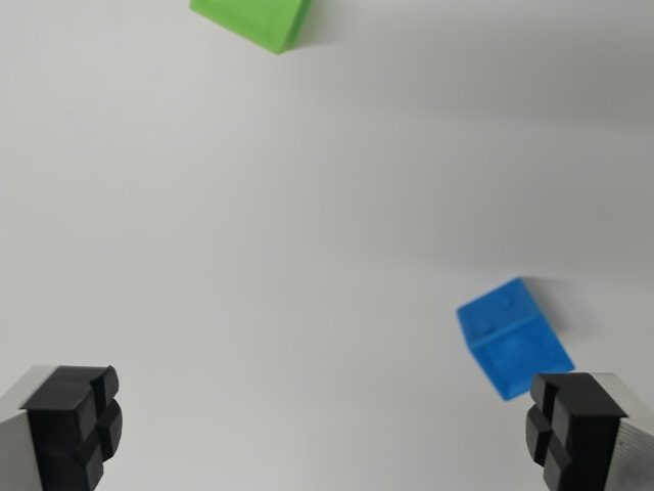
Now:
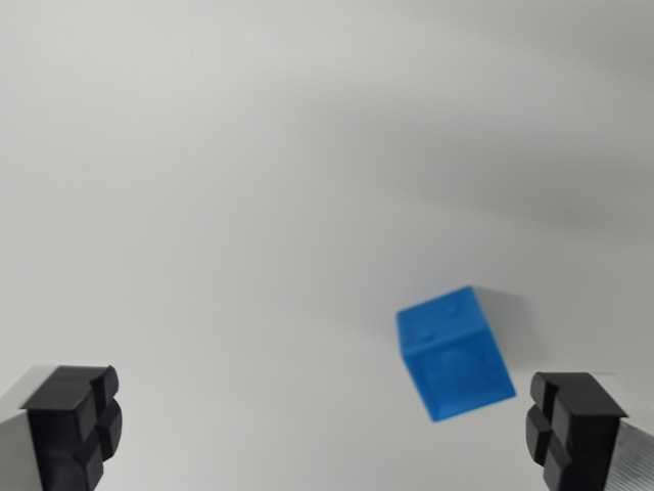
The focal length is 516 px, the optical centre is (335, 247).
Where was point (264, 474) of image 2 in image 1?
[359, 464]
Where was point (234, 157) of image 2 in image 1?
[298, 200]
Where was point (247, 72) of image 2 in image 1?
[300, 129]
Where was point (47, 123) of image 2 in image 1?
[141, 198]
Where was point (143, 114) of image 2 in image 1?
[218, 178]
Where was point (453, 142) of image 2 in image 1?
[485, 158]
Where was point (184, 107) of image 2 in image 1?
[251, 167]
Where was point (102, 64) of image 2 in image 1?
[180, 144]
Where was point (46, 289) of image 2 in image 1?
[156, 334]
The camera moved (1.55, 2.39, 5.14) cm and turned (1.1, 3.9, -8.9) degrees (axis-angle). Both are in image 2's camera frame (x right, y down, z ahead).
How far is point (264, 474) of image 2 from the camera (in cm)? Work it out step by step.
Match in image 1: (359, 464)
Lens distortion: small
With the camera's turn undone = (359, 464) rotated by (-1.1, -3.9, 8.9) degrees = (289, 474)
Parallax in x = 289 - 264 = 25 px
Pixels from centre = 289 - 335 = -46 px
Depth = (focal length × move right - pixels from centre × move ahead) / parallax = (516 × 1.55 - (-46) × 5.14) / 25 = (799.8 - (-236.44)) / 25 = 1036.24 / 25 = 41.4 cm
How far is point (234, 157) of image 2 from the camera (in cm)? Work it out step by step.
Match in image 1: (298, 200)
Lens distortion: small
With the camera's turn undone = (298, 200) rotated by (-1.1, -3.9, 8.9) degrees = (270, 202)
Parallax in y = 202 - 157 = 45 px
Pixels from centre = 202 - 247 = -45 px
Depth = (focal length × move down - pixels from centre × move ahead) / parallax = (516 × 2.39 - (-45) × 5.14) / 45 = (1233.24 - (-231.3)) / 45 = 1464.54 / 45 = 32.5 cm
